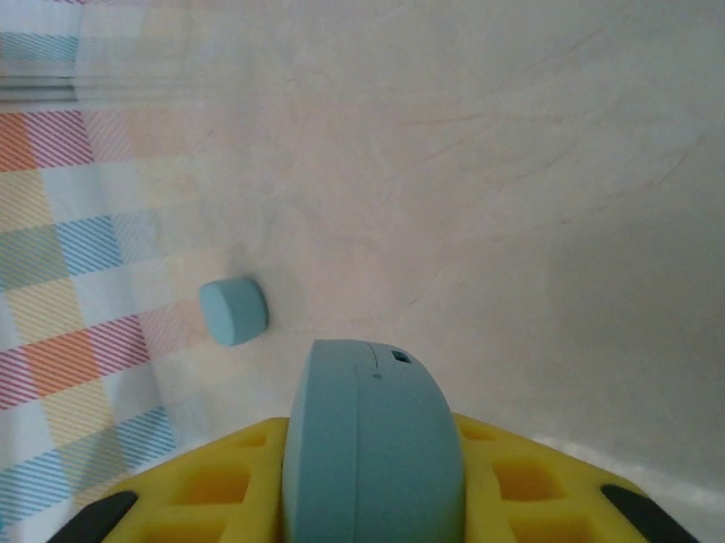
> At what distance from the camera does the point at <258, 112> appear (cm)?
21.6
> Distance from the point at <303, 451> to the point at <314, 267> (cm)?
14.9
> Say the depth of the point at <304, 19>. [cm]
16.8
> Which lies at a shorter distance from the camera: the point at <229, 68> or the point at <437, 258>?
point at <437, 258>
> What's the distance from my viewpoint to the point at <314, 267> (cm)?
21.0
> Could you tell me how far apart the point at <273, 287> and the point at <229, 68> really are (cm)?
11.9
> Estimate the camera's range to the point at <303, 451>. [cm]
6.5
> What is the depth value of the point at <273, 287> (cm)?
25.5
